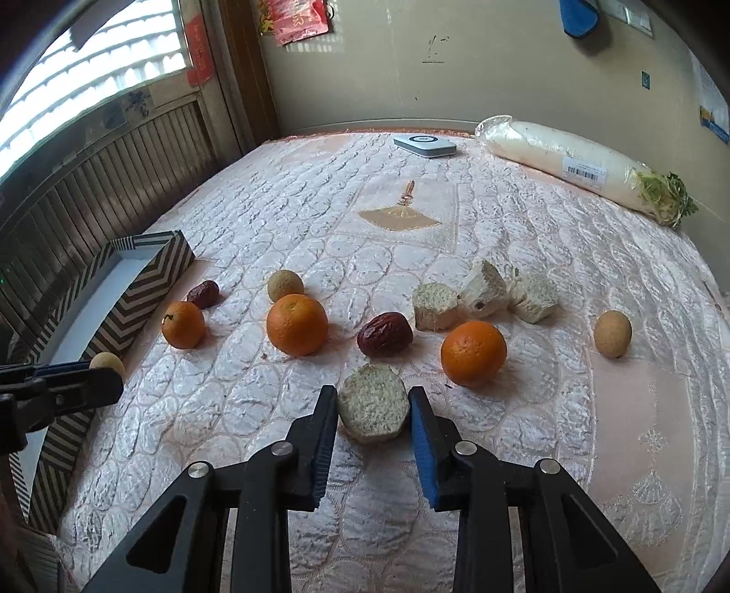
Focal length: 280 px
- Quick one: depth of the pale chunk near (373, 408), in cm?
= 11.2
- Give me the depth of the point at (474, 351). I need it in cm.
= 11.3
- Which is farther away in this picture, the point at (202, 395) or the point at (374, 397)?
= point at (202, 395)
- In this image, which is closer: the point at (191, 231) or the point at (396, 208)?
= point at (396, 208)
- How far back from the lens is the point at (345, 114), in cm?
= 60.4
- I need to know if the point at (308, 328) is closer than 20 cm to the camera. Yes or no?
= yes
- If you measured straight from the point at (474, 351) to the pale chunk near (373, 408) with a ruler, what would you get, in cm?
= 4.9
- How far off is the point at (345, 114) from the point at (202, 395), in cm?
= 76.4
